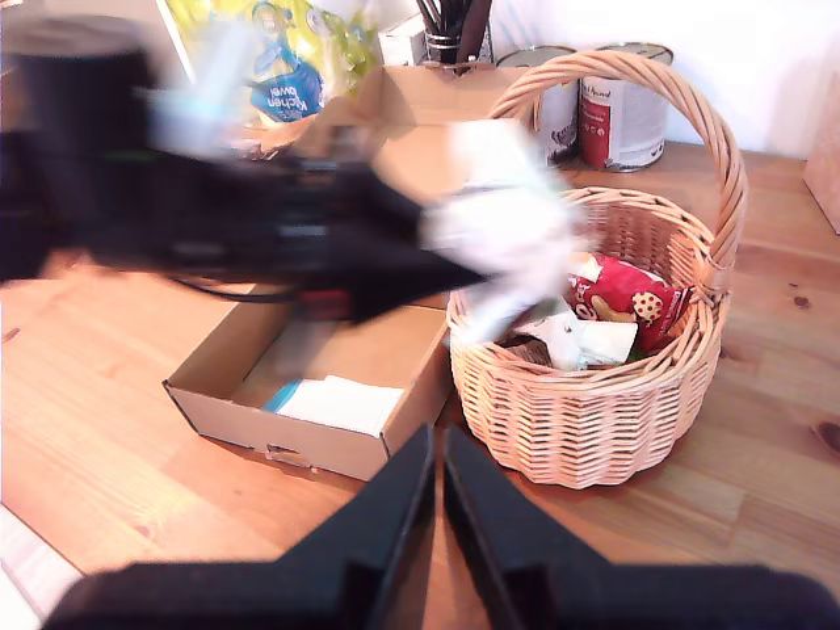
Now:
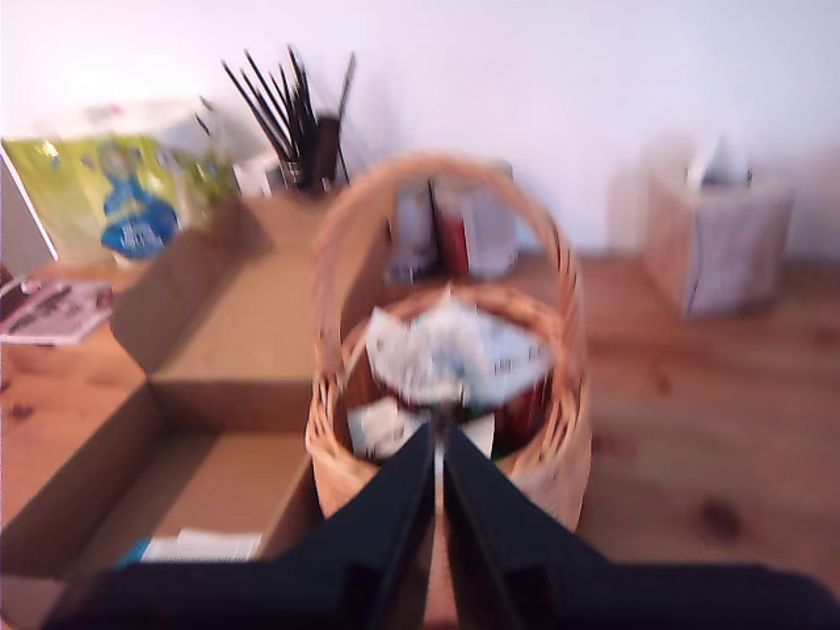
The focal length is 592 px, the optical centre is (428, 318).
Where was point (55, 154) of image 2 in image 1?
[212, 8]
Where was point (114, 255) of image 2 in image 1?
[260, 114]
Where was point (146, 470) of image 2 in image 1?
[296, 320]
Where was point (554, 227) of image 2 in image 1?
[726, 136]
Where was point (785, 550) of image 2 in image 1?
out of view
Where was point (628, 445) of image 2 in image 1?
[751, 359]
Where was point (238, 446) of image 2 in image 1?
hidden
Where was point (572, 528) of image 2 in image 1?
[685, 428]
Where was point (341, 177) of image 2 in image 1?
[486, 51]
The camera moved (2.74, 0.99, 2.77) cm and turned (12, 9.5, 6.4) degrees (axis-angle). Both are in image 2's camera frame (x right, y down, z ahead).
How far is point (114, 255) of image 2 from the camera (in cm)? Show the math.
In image 1: (260, 114)
Lens distortion: small
Corrected for the turn = (260, 114) rotated by (-12, -9.5, -6.4) degrees = (143, 262)
Disparity in x = 143 - 114 = 29 px
Pixels from centre = 143 - 428 = -285 px
Depth = (focal length · move right - pixels from centre · move ahead) / disparity = (592 · 2.74 - (-285) · 2.77) / 29 = (1622.08 - (-789.45)) / 29 = 2411.53 / 29 = 83.2 cm
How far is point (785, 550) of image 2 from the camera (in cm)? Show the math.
In image 1: out of view, so can't triangulate
Estimated depth ≈ 38.1 cm
